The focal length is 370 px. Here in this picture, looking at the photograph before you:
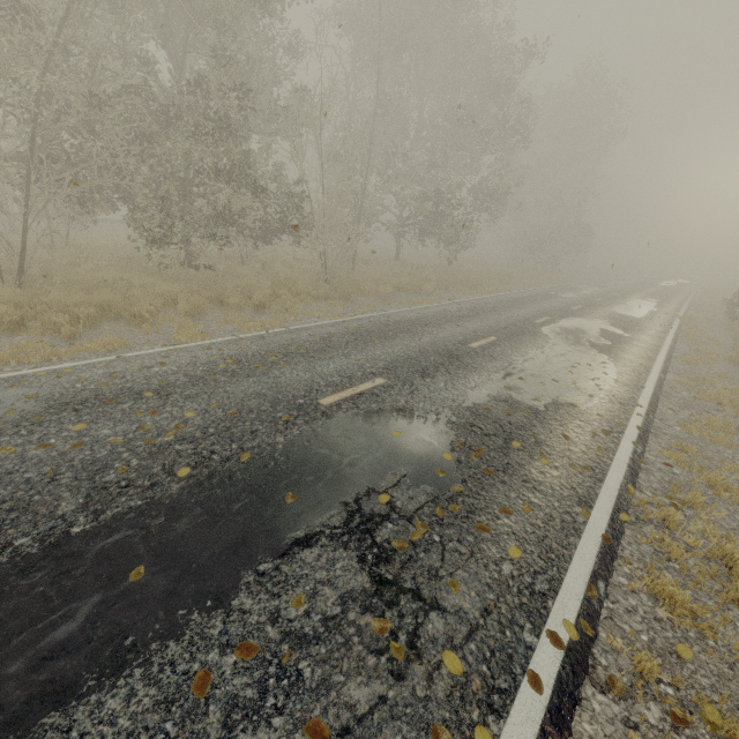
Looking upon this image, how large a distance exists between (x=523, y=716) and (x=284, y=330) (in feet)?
26.1

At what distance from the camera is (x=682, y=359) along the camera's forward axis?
36.3ft

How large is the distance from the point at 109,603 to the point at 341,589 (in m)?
1.59

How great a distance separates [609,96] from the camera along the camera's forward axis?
31.9 m

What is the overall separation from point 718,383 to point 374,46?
20603 millimetres

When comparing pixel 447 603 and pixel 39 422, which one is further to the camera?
pixel 39 422

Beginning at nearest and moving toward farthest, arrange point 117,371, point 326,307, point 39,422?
point 39,422 → point 117,371 → point 326,307

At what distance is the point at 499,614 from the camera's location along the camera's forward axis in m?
2.86

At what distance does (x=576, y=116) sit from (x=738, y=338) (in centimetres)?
2657

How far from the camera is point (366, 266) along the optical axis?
21375mm

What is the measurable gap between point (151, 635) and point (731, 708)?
13.2 ft

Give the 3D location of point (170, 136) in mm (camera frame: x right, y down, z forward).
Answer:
(-6182, -7222, 11469)

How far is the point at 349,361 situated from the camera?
7227mm

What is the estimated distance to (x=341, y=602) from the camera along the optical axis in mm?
2756

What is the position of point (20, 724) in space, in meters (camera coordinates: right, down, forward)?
(-1.81, 1.84, 1.92)

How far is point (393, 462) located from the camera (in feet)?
14.4

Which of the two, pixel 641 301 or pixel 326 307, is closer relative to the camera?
pixel 326 307

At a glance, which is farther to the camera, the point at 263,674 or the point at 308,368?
the point at 308,368

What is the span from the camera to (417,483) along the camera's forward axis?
13.5 feet

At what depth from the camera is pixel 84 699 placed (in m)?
2.04

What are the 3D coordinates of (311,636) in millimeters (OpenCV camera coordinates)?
(-395, 1813, 2506)

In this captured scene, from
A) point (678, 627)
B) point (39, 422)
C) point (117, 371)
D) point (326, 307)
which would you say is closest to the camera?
point (678, 627)

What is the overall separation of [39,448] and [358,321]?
767cm
